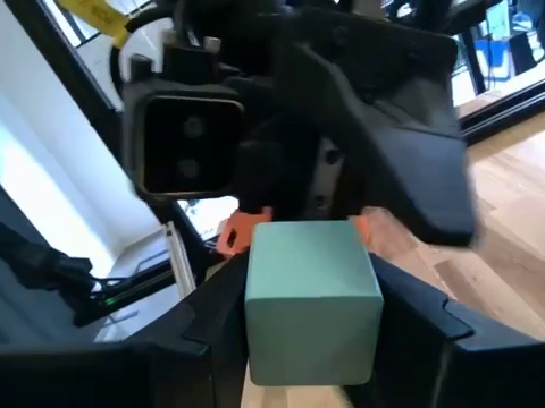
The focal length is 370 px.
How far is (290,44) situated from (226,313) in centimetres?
8.1

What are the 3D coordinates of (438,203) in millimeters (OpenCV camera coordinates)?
(33, 0, 72)

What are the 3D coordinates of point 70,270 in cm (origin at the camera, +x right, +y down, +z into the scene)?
(-35.7, 11.8, 65.1)

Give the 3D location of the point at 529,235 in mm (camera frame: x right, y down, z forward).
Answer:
(258, 31, 366)

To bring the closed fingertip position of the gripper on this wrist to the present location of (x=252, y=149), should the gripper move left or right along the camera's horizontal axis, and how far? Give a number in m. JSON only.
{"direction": "left", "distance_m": 0.019}

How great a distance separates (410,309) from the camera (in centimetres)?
7.1

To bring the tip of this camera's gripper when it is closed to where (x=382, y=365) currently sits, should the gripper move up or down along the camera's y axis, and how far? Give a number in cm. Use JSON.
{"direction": "down", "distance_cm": 1.9}

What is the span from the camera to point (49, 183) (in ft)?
8.532

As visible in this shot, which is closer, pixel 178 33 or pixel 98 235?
pixel 178 33

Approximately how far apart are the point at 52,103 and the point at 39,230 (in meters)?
0.958

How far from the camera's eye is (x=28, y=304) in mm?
2059

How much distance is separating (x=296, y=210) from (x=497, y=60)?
8.831ft

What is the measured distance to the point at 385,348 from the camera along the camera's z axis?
8.2cm

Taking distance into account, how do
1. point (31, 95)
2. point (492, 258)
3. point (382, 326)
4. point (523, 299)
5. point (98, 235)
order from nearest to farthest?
point (382, 326) < point (523, 299) < point (492, 258) < point (31, 95) < point (98, 235)

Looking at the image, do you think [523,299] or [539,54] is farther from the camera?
[539,54]

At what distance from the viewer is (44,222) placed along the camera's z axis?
7.859ft

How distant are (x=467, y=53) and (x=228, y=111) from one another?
8.676ft

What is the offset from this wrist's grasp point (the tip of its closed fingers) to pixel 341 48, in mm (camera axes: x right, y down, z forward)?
(10, -66, 2)

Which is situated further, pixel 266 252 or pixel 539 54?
pixel 539 54

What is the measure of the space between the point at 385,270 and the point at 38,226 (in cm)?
269.8

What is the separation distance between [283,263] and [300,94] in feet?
0.180

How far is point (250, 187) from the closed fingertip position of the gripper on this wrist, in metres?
0.058

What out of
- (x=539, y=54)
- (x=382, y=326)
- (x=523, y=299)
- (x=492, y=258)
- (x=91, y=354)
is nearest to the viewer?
(x=91, y=354)

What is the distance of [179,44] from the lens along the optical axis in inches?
5.68

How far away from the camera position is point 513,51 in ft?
7.079

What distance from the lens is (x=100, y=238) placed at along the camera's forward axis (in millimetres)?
2929

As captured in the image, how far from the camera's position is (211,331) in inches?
2.48
